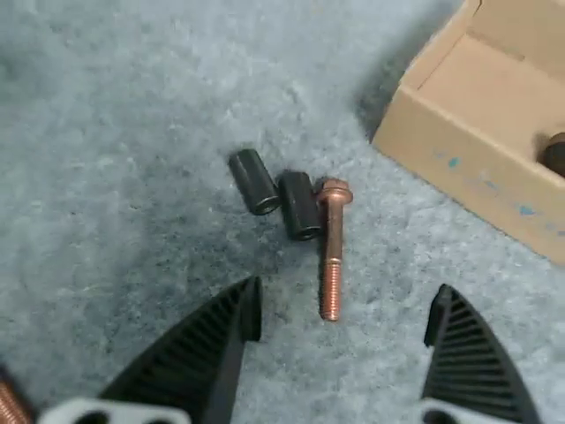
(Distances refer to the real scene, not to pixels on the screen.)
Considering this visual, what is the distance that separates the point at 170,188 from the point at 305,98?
0.104 metres

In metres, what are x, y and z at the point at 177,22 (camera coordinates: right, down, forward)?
(-0.079, -0.130, 0.273)

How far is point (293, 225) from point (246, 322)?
9.9cm

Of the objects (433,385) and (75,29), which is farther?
(75,29)

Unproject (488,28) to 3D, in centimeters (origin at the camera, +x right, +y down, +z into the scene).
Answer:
(14.5, -13.6, 29.5)

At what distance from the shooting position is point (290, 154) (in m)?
0.235

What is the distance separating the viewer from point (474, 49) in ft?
0.971

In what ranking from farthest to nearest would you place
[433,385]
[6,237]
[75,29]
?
1. [75,29]
2. [6,237]
3. [433,385]

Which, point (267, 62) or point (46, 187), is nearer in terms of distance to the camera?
point (46, 187)

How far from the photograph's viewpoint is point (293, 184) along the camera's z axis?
0.210 meters

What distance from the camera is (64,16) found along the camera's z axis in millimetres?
263

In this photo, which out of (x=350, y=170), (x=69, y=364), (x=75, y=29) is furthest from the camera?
(x=75, y=29)

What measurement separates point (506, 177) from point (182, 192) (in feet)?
0.548

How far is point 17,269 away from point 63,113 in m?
0.093

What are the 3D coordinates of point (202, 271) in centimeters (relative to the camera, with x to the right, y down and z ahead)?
(-4.4, 2.9, 19.6)

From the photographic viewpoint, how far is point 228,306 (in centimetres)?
10.4

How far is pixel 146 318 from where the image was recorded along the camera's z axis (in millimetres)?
184

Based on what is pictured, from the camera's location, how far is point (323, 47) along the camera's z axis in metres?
0.280

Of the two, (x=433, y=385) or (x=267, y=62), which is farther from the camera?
(x=267, y=62)

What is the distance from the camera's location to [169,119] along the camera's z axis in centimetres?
23.5

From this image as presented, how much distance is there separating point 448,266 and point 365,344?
0.211ft

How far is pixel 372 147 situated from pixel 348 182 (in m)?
0.031

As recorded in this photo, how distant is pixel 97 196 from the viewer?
0.208 meters
